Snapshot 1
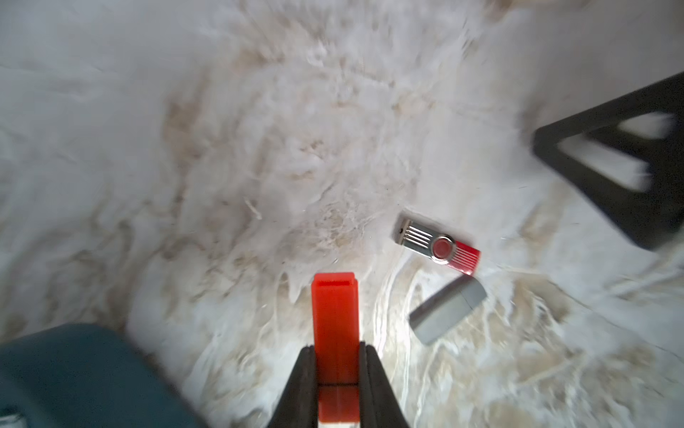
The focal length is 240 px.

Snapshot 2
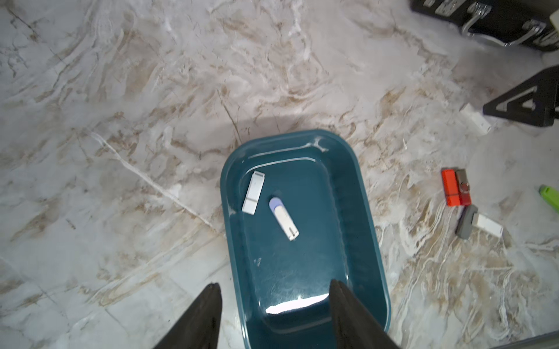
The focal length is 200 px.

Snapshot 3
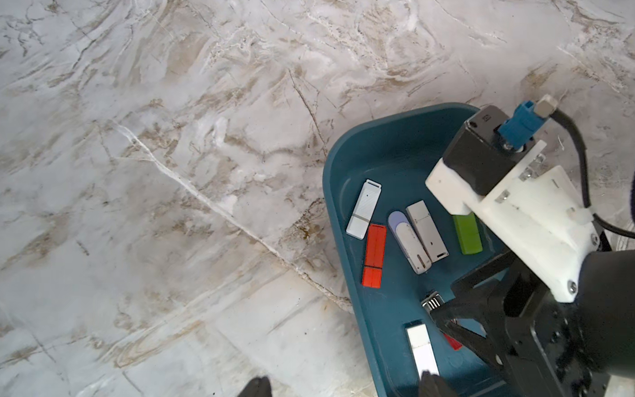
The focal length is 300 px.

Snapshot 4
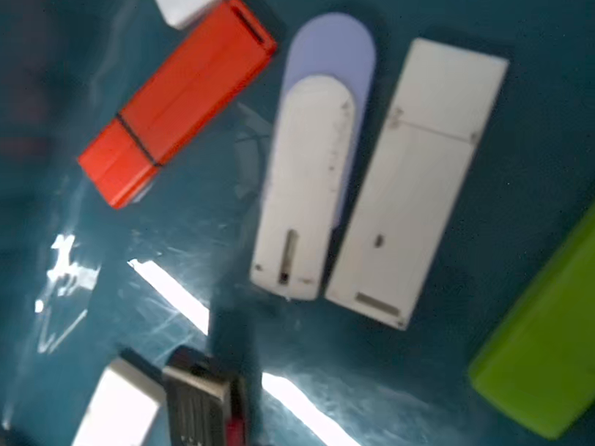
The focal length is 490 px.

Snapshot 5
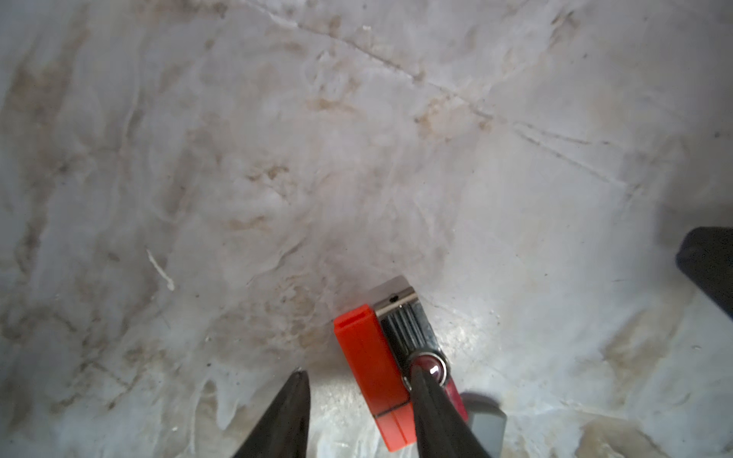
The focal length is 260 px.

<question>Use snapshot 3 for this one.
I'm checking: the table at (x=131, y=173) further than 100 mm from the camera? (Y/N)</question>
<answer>Y</answer>
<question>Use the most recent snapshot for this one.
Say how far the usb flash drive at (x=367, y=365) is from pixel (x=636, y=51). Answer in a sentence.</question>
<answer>The usb flash drive at (x=367, y=365) and pixel (x=636, y=51) are 150 mm apart.</answer>
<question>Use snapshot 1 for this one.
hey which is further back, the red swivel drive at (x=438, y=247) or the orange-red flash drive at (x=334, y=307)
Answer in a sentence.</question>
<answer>Checking the red swivel drive at (x=438, y=247) against the orange-red flash drive at (x=334, y=307), the farther from the camera turns out to be the red swivel drive.</answer>
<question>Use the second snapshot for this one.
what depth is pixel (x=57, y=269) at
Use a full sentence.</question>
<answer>The distance between the camera and pixel (x=57, y=269) comes out to 241 mm.</answer>
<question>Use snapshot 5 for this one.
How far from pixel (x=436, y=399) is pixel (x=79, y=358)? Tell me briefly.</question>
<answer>The distance from pixel (x=79, y=358) to pixel (x=436, y=399) is 140 mm.</answer>
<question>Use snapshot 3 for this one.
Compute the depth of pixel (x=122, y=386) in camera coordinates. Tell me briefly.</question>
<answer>The z-distance from the camera to pixel (x=122, y=386) is 262 mm.</answer>
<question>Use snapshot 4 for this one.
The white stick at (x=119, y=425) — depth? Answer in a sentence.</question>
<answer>The estimated depth of the white stick at (x=119, y=425) from the camera is 134 mm.</answer>
